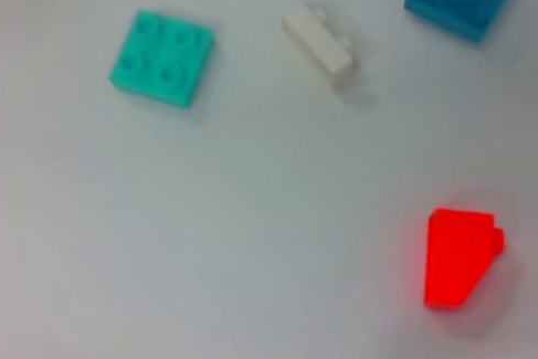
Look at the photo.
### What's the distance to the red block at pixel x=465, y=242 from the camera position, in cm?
21.5 cm

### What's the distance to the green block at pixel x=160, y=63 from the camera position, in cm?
25.5 cm

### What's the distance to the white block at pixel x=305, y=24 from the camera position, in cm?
25.2 cm

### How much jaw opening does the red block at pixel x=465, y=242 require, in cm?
1.9 cm

